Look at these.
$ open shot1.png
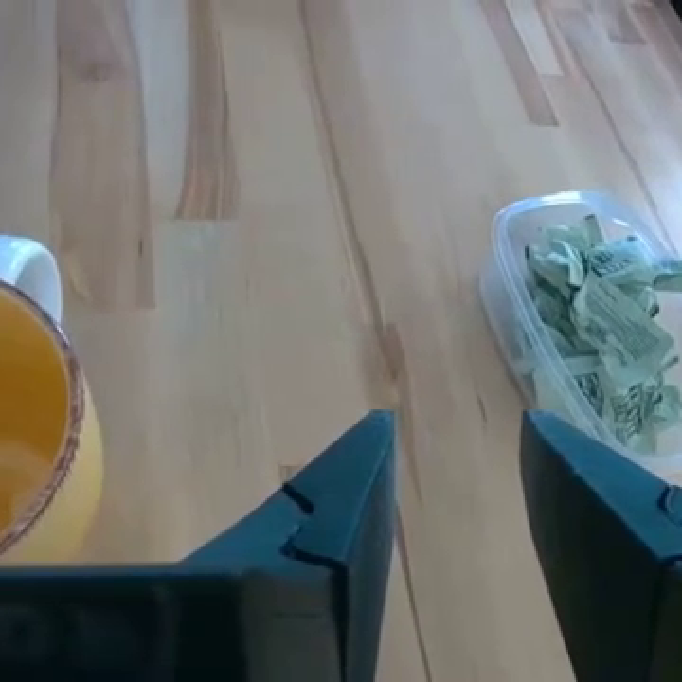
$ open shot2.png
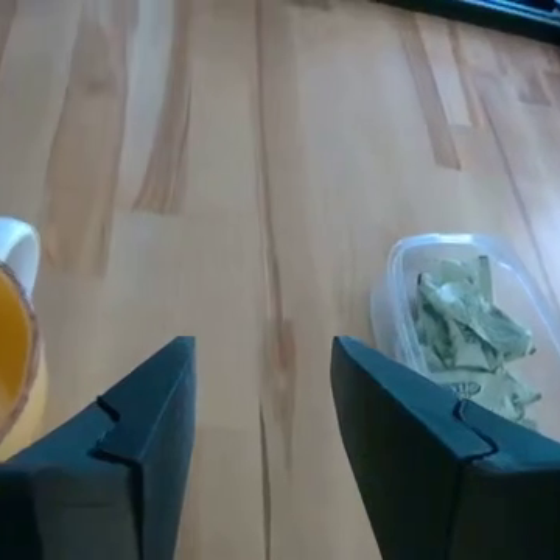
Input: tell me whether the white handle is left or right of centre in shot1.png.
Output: Left.
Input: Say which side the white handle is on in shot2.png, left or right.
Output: Left.
